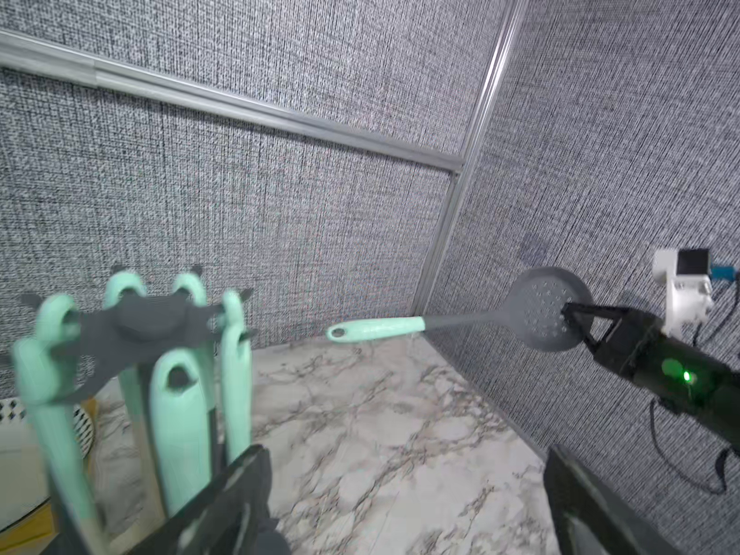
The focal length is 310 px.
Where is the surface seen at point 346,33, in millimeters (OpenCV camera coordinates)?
(-38, -396, 549)

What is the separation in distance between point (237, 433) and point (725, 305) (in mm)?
692

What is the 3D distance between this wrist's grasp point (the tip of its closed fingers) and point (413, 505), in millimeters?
517

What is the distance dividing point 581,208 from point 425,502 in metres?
0.60

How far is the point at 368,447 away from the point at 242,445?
17.62 inches

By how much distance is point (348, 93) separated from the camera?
601 millimetres

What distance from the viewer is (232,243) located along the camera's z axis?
25.05 inches

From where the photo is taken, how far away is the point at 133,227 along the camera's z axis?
54.8 cm

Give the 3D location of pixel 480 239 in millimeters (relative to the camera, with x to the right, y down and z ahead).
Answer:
(299, -95, 802)

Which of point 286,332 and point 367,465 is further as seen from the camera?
point 286,332

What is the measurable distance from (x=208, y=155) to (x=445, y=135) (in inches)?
20.35

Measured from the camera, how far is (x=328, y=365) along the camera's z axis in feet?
2.40

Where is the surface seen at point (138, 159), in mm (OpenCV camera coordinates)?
(-348, -168, 514)

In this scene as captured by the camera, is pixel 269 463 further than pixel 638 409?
No

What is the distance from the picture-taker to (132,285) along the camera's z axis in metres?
0.18

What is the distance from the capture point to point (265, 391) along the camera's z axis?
63.7 centimetres

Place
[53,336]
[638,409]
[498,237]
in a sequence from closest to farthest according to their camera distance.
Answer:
[53,336], [638,409], [498,237]

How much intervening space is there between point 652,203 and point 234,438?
2.272ft

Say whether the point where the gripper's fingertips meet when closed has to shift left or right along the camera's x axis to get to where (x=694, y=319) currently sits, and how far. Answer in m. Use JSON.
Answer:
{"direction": "right", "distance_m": 0.308}

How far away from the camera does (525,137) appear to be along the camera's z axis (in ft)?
2.23

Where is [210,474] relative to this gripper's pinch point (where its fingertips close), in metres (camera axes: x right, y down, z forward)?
(-0.093, 0.045, 0.077)

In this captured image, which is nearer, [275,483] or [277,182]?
[275,483]

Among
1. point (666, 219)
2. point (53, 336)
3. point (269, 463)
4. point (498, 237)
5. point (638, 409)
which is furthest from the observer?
point (498, 237)

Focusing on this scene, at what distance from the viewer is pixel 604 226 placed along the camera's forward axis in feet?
1.85

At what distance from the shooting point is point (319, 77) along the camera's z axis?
0.56m

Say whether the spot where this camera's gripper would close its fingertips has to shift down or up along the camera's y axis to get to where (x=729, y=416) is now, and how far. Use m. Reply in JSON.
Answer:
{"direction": "down", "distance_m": 0.054}

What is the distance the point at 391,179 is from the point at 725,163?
1.939ft
